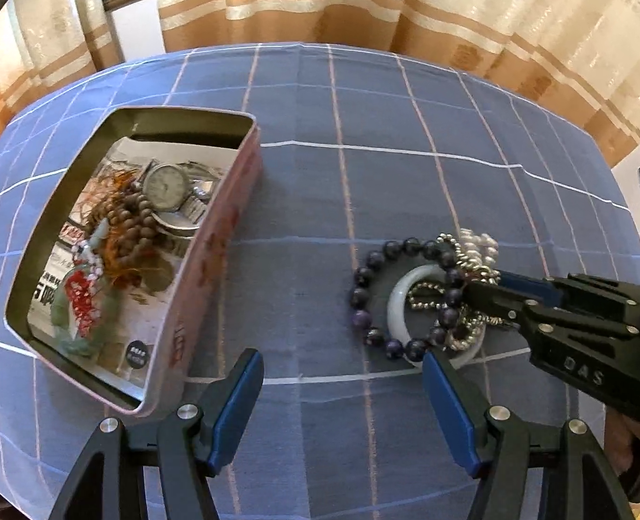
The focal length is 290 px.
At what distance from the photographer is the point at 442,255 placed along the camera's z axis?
183 millimetres

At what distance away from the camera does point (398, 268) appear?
194mm

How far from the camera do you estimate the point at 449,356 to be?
164mm

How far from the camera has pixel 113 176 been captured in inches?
8.00

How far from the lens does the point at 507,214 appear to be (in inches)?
8.94

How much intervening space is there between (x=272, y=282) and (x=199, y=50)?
0.33 metres

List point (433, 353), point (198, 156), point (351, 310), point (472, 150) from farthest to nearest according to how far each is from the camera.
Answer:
point (472, 150)
point (198, 156)
point (351, 310)
point (433, 353)

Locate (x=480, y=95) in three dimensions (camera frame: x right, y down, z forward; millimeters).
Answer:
(210, -228, 304)

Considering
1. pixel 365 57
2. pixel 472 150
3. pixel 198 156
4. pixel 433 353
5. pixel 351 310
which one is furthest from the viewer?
pixel 365 57

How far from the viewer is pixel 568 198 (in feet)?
0.84

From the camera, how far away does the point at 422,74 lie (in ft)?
0.99

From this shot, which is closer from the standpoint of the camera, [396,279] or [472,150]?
[396,279]

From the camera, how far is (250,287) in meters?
0.18

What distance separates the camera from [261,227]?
20.0 cm

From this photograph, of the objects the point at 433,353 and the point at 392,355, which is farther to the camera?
the point at 392,355

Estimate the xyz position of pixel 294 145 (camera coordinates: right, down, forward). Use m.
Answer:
(-0.022, -0.097, 0.233)

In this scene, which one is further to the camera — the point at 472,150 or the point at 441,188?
the point at 472,150

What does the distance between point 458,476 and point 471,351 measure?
0.300 ft

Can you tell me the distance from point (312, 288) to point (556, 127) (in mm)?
481

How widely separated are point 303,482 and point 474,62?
2.812 feet

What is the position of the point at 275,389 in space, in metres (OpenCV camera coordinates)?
(-0.027, 0.076, 0.159)

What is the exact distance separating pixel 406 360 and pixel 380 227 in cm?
9.6

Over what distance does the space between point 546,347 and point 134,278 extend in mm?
242
